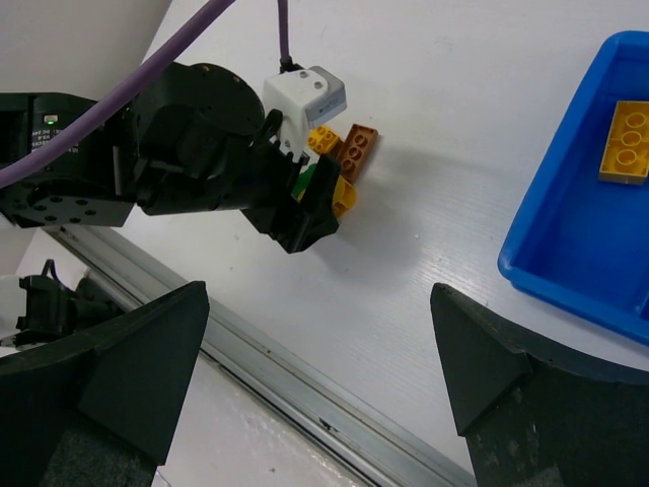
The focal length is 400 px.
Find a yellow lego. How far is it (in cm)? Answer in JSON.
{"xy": [625, 161], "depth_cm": 32.1}
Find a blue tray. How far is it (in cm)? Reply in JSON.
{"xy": [575, 248], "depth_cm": 33.5}
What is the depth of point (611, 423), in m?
0.053
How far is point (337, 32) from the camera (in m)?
0.517
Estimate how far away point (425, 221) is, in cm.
40.3
